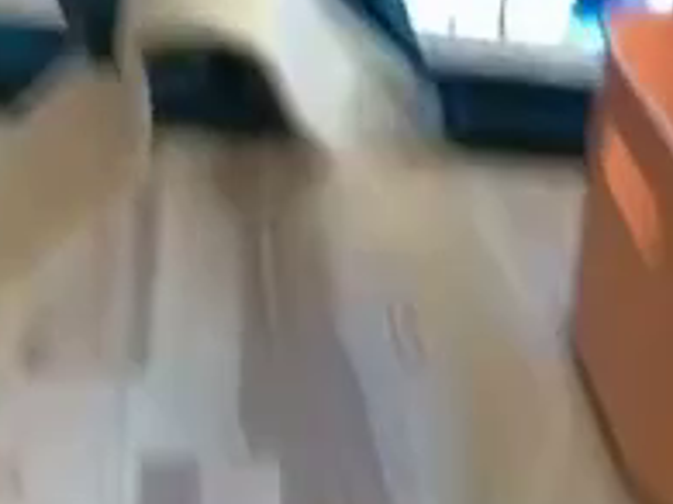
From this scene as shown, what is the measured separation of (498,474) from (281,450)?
72 mm

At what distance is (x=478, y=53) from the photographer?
61.8 cm

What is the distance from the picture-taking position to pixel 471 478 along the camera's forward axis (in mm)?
362

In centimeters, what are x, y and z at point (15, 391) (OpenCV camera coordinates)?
(-10.4, 4.6, 36.8)

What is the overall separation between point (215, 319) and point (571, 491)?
0.144 meters

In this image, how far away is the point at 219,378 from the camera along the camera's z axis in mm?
389

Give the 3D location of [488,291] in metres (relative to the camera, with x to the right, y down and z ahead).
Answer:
(0.063, 0.017, 0.458)

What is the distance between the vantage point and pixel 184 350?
399 millimetres

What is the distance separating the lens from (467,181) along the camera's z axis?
539 mm

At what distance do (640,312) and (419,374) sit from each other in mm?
90

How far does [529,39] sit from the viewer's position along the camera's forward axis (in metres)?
0.645

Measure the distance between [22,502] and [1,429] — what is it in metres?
0.033

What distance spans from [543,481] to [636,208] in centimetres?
9.4

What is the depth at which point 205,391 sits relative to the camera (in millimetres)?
380

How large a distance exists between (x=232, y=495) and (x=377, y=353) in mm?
94

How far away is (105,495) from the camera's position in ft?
1.093

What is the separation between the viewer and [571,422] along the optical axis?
1.290 ft

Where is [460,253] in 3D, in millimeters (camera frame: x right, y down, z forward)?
(54, 2, 482)
